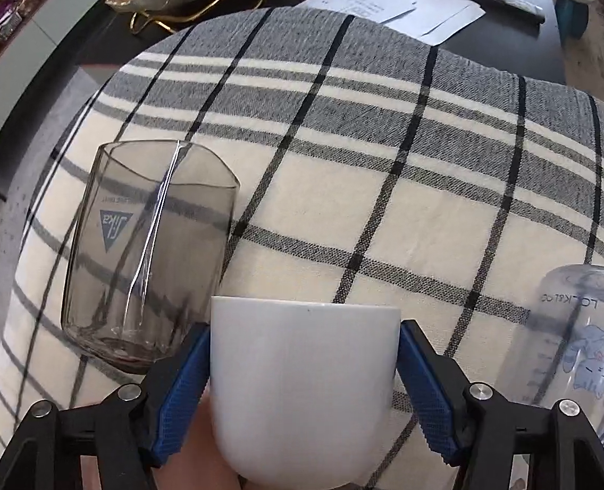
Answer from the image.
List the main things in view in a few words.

White cup, tinted transparent container, clear printed container, checked cloth, gripper fingers, papers

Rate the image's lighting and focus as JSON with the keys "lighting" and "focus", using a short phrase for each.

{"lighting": "adequate indoor light", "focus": "mostly clear, slightly soft"}

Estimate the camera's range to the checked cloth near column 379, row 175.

15.8 centimeters

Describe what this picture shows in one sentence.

A gripper with black and blue fingers holds a white cup over a cream, grey and black checked cloth, with a tinted transparent container to the left and a clear container with printed markings at the right edge.

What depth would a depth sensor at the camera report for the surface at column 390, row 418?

13.3 centimeters

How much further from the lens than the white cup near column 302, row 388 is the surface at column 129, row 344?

2.1 centimeters

